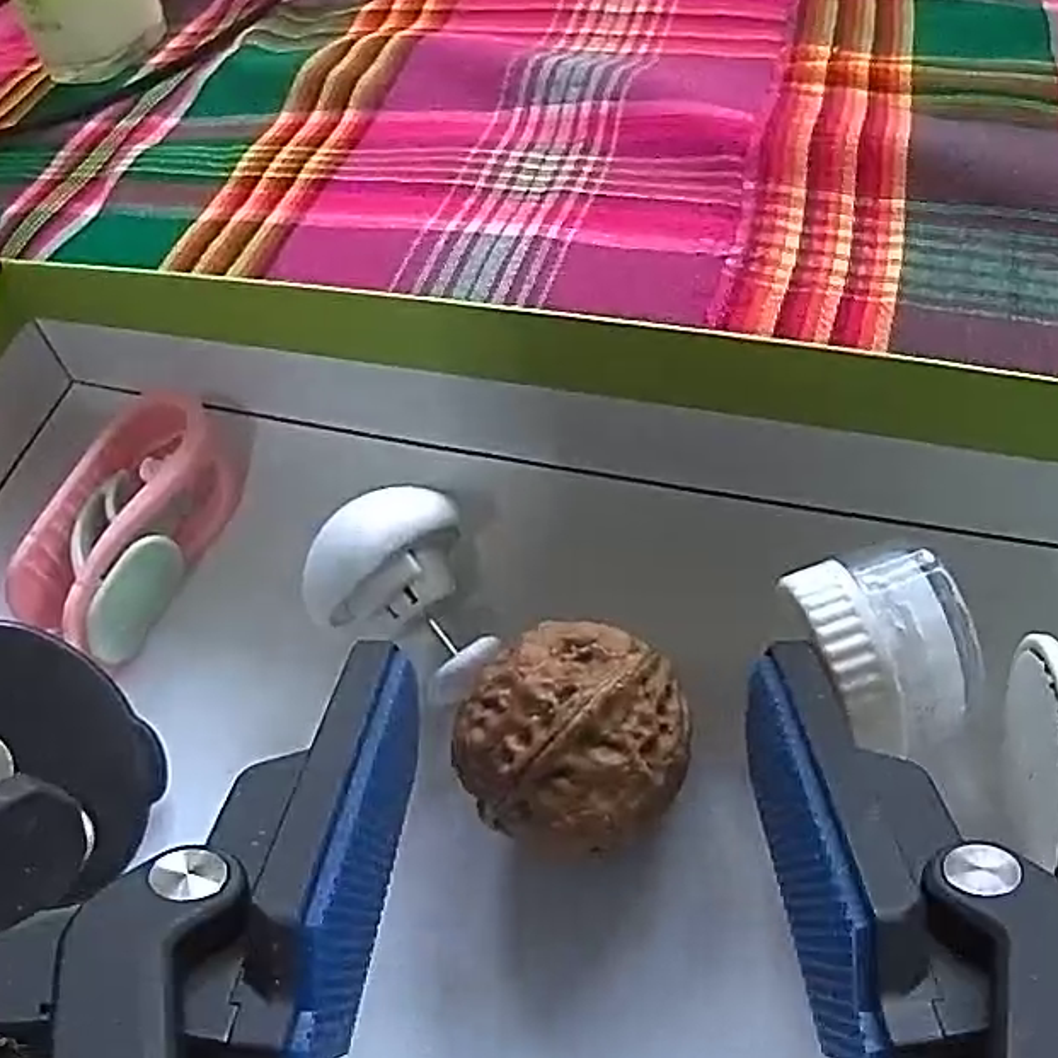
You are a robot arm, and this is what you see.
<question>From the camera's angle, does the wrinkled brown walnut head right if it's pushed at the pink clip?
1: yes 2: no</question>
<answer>2</answer>
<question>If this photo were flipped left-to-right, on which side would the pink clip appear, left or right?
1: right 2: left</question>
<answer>1</answer>
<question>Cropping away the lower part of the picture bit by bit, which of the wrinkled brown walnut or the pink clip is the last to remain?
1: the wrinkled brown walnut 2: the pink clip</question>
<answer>2</answer>
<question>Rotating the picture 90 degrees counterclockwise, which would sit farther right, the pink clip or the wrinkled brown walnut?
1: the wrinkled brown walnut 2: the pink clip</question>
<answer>1</answer>
